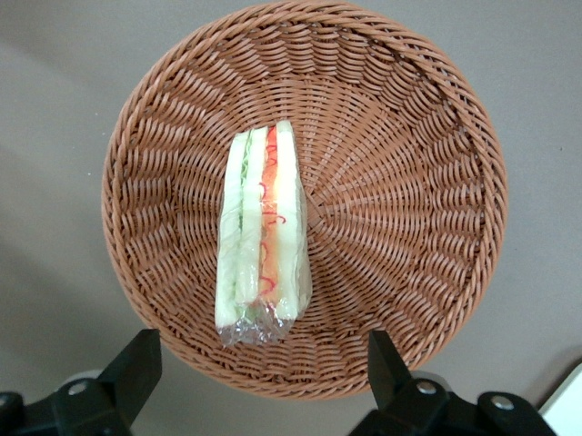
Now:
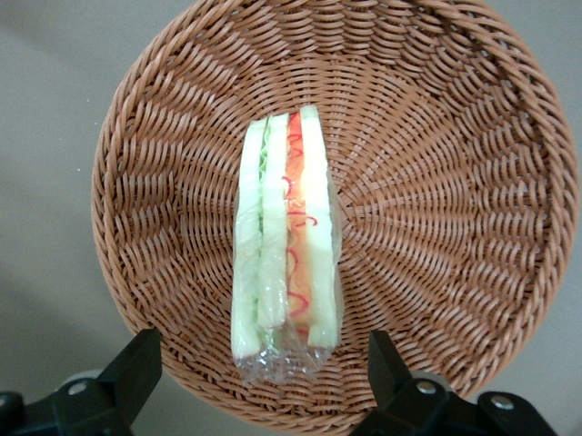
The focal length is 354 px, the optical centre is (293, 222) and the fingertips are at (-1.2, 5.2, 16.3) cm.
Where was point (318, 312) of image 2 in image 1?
[282, 291]
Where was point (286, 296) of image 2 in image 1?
[257, 279]
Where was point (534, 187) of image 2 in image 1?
[473, 190]
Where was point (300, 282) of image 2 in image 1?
[269, 269]
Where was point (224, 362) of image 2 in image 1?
[215, 339]
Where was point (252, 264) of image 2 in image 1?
[231, 254]
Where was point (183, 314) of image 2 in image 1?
[180, 298]
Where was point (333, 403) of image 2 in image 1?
[307, 373]
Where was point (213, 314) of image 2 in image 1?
[206, 298]
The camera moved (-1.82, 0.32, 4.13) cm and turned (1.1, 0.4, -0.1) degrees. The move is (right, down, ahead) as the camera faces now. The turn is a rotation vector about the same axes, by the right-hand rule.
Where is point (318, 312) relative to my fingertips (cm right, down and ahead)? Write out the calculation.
Same point in image 1: (282, 291)
Lens distortion: small
With the camera's turn undone = (282, 291) rotated by (-1.1, -0.4, 0.1) degrees = (279, 298)
Disparity in x = 279 − 318 = -39 px
Pixels from centre = 279 − 293 = -14 px
Depth = (focal length × move right − pixels from centre × move ahead) / disparity = (354 × (-1.82) − (-14) × 4.13) / (-39) = (-644.28 − (-57.82)) / (-39) = -586.46 / (-39) = 15.0 cm
Right of the camera = (x − centre x) × depth / focal length = (318 − 293) × 15.0 / 354 = 1.1 cm
Down from the camera = (y − centre y) × depth / focal length = (312 − 222) × 15.0 / 354 = 3.8 cm
Offset = (right, down, depth) − fingertips = (1.1, 3.8, 15.0) − (-1.2, 5.2, 16.3) = (2.3, -1.4, -1.3) cm
Between the fingers? maybe
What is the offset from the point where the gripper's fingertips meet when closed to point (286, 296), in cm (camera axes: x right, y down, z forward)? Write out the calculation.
Same point in image 1: (257, 279)
Lens distortion: small
With the camera's turn undone = (257, 279) rotated by (-1.1, -0.4, 0.1) degrees = (254, 286)
Disparity in x = 254 − 286 = -32 px
Pixels from centre = 254 − 293 = -39 px
Depth = (focal length × move right − pixels from centre × move ahead) / disparity = (354 × (-1.82) − (-39) × 4.13) / (-32) = (-644.28 − (-161.07)) / (-32) = -483.21 / (-32) = 15.1 cm
Right of the camera = (x − centre x) × depth / focal length = (286 − 293) × 15.1 / 354 = -0.3 cm
Down from the camera = (y − centre y) × depth / focal length = (296 − 222) × 15.1 / 354 = 3.2 cm
Offset = (right, down, depth) − fingertips = (-0.3, 3.2, 15.1) − (-1.2, 5.2, 16.3) = (0.9, -2.0, -1.2) cm
Between the fingers? no
